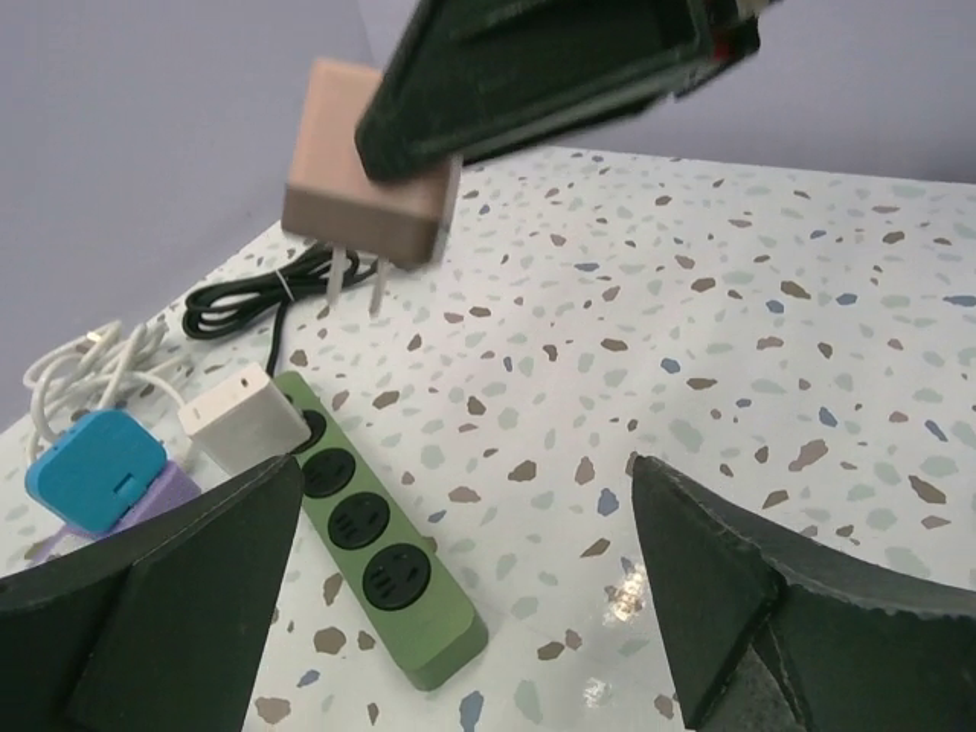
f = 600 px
The distance from the fingertips to the green power strip seen at (383, 549) is 19.4 cm.
